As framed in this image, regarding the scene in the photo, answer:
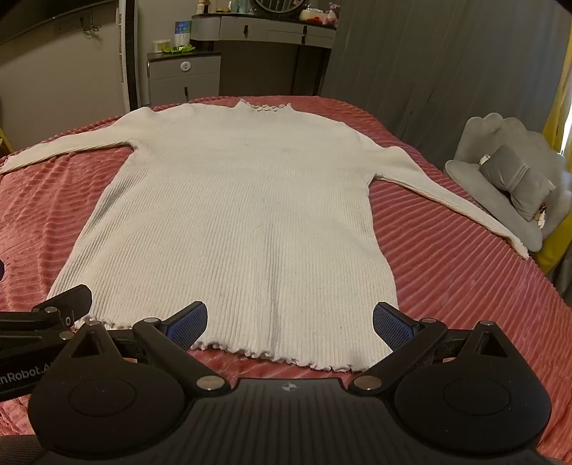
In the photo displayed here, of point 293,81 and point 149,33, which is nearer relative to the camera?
point 149,33

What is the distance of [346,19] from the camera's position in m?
1.22

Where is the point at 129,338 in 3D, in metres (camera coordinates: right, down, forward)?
(-0.057, 0.035, 0.078)

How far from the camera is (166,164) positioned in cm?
35.3

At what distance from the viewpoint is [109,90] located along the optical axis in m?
1.26

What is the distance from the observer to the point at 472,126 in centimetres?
73.4

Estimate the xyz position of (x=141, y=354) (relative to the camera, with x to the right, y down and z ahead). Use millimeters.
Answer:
(-52, 40, 78)

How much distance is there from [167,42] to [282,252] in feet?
5.40

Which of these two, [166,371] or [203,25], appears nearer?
[166,371]

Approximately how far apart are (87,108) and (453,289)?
206.2 cm

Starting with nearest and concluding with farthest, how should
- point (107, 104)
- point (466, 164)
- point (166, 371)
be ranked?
point (166, 371) < point (466, 164) < point (107, 104)

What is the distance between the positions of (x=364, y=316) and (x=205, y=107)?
1.711 feet

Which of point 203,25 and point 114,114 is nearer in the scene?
point 203,25

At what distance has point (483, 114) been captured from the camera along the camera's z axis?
83.5 centimetres

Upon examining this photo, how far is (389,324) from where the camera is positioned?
4.36 inches

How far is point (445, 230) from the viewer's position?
353 mm

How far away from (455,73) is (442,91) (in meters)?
0.12

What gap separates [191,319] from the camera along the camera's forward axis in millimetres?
111

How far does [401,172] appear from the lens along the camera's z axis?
1.436 ft

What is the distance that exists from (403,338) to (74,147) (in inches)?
21.90

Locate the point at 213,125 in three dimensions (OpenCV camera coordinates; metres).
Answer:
(-0.142, -0.218, 0.463)

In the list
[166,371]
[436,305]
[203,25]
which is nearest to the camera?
[166,371]

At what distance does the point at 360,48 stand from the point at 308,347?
1635mm
